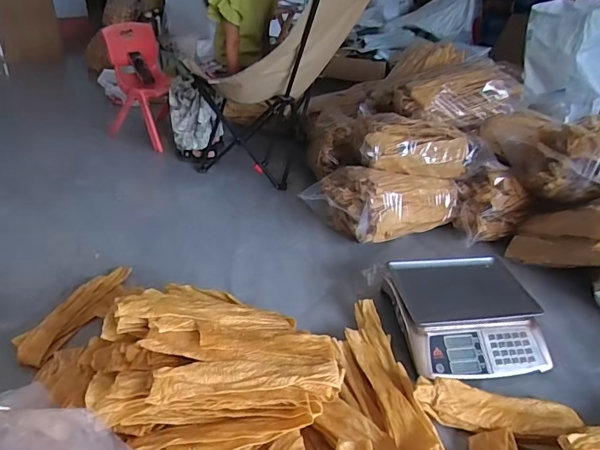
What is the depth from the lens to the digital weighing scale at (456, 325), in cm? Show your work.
Opposite edges: (394, 312), (543, 312)
Real span across the line of sight ≈ 37.6 cm
Span in the image = 543 − 394 = 149 px
Focal length ≈ 450 px
Depth = focal length × real span / span in the image = 450 × 37.6 / 149 = 113.6 cm
